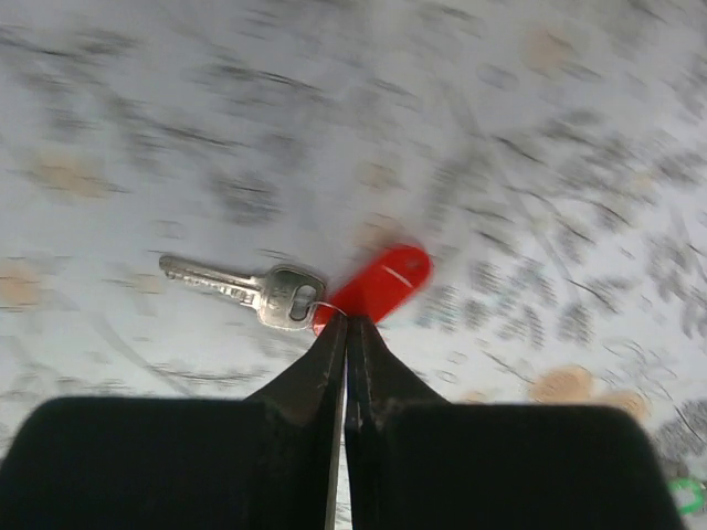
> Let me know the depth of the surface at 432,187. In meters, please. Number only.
0.129
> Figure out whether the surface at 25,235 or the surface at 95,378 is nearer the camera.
surface at 25,235
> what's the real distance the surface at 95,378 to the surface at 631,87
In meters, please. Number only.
0.203
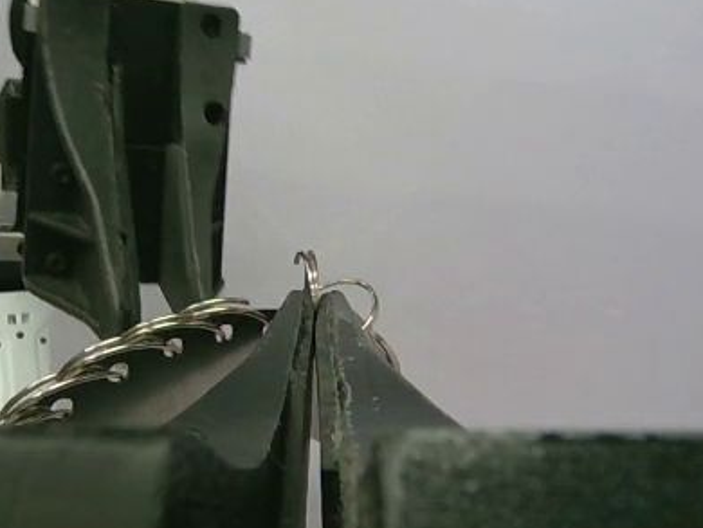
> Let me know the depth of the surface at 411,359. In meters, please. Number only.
0.859
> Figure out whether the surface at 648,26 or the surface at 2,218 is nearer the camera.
surface at 2,218
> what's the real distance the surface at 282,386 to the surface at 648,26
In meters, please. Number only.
0.803
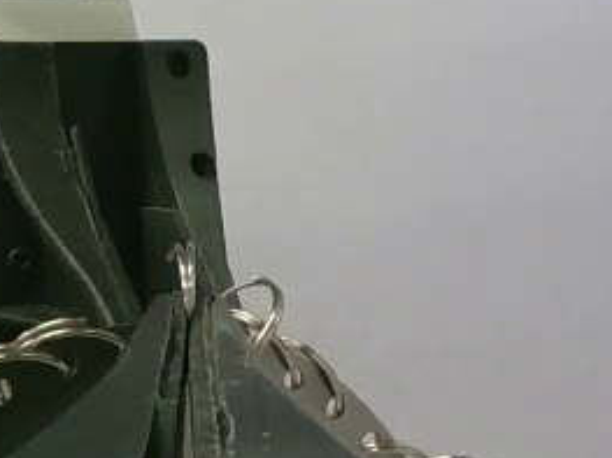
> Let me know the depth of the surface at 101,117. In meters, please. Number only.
0.263
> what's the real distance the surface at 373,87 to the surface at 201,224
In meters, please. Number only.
0.597
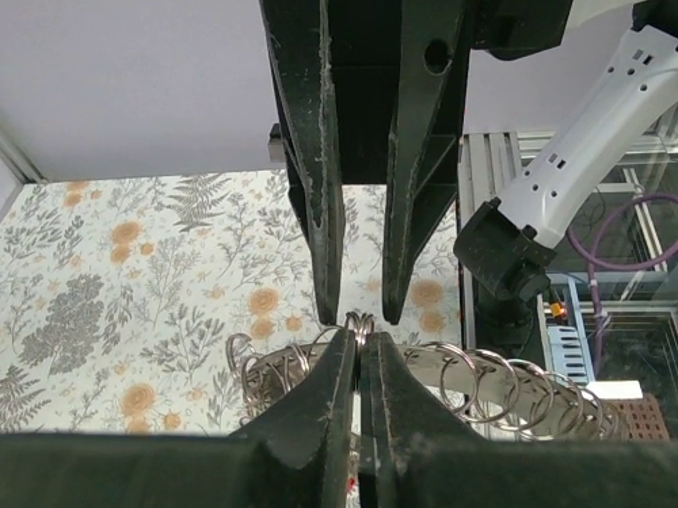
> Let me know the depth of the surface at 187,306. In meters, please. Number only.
0.679
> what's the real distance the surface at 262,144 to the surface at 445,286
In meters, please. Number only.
0.400
